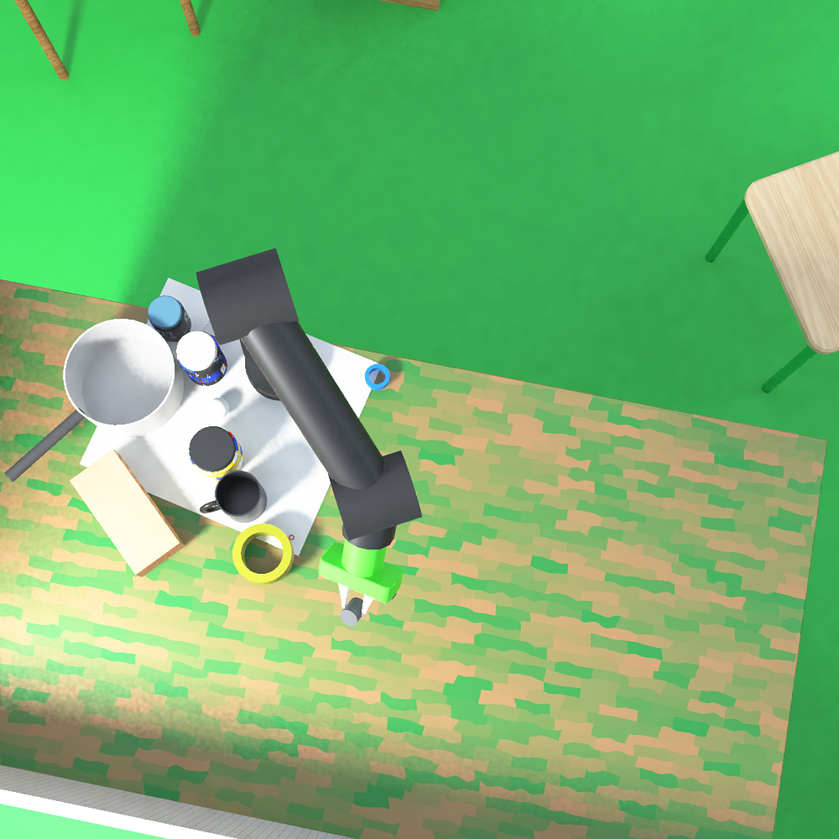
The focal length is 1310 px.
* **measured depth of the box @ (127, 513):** 7.7 ft
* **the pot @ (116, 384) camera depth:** 8.1 ft
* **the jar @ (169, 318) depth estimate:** 7.8 ft
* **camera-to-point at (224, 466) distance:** 7.7 ft
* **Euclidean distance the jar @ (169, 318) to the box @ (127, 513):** 1.2 ft
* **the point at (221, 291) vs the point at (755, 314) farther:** The point at (755, 314)
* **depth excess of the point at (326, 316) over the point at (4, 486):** 3.4 ft
